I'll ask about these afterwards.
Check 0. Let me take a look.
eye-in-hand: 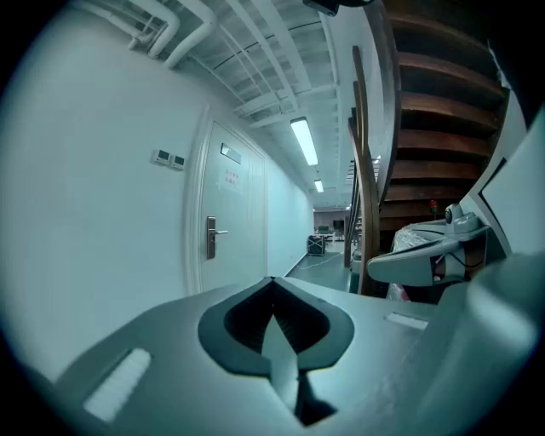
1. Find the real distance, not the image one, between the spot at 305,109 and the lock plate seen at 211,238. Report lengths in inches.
70.3
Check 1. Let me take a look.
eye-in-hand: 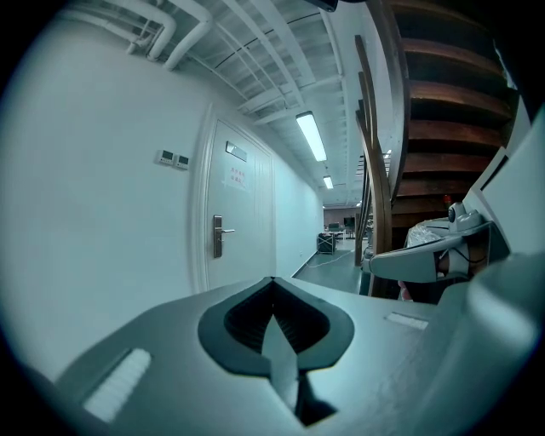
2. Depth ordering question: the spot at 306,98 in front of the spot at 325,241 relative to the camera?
yep
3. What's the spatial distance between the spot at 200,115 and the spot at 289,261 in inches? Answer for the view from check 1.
84.8
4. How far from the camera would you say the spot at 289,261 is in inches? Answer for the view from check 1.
80.5
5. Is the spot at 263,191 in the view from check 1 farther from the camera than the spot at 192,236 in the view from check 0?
yep
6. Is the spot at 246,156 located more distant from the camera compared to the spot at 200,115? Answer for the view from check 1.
yep
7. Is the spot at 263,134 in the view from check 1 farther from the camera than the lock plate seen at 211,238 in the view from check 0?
yep
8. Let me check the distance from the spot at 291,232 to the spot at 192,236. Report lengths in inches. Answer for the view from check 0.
82.3
